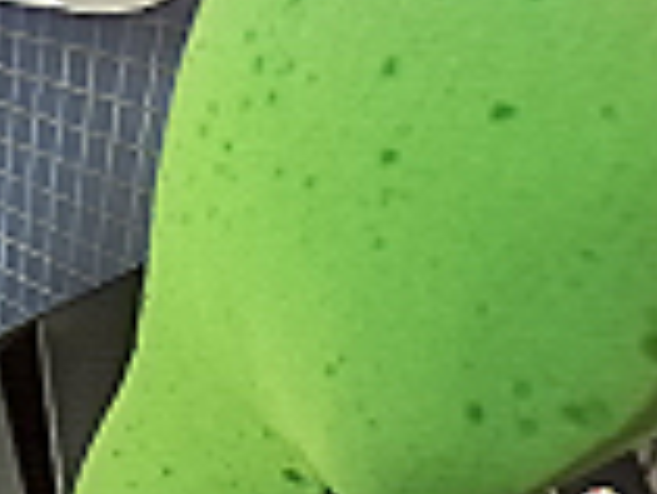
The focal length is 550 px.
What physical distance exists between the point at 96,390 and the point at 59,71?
1.746 feet

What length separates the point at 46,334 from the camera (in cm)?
48.7

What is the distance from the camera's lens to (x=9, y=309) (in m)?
0.899

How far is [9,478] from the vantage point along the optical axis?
450 millimetres

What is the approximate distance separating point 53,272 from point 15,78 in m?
0.308

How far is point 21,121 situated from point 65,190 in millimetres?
138

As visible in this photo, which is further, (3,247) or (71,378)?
(3,247)

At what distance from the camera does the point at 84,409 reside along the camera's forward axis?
0.456m

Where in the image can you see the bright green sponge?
(434, 247)

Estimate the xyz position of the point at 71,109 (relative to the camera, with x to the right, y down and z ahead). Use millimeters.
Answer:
(-374, -201, 767)

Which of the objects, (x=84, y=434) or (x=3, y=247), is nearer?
(x=84, y=434)

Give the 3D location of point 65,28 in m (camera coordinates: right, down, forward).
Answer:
(-0.374, -0.313, 0.750)

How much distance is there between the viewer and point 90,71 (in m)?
0.741

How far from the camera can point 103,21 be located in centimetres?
71.7

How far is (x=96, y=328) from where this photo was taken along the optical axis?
45.7cm

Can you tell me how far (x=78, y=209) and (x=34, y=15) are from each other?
29.2 cm

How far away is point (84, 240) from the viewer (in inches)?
31.31
